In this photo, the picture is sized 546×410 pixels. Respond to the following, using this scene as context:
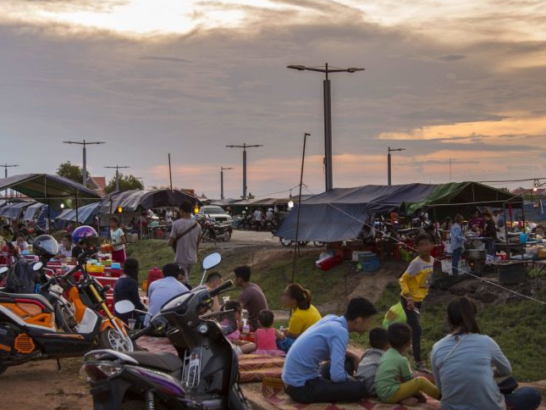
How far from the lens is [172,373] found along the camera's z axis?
546 centimetres

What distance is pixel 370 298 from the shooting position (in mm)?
19095

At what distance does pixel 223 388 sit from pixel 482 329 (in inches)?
372

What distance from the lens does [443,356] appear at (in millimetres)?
5957

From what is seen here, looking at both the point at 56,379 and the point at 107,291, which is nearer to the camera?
the point at 56,379

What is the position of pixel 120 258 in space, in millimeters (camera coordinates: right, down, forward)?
(-3315, 1168, 16555)

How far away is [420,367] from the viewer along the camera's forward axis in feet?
33.0

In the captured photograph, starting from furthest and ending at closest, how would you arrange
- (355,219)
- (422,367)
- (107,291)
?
(355,219)
(107,291)
(422,367)

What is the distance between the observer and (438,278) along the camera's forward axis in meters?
18.6

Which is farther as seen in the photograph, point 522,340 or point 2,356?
point 522,340

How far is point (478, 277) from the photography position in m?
17.0

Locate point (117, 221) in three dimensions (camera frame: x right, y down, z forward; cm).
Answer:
(-384, 40, 1871)

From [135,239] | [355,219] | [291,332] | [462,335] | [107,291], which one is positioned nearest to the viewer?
[462,335]

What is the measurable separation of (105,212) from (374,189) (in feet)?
68.0

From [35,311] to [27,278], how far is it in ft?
5.12

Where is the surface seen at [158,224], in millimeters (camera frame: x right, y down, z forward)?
(-5950, 1032, 39490)

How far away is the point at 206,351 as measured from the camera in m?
5.80

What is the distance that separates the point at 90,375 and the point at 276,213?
41623 millimetres

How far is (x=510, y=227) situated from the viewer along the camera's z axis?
2588 cm

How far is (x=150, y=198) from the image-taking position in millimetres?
31723

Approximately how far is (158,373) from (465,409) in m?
2.40

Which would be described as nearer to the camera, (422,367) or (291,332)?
(291,332)

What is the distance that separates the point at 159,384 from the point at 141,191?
1123 inches
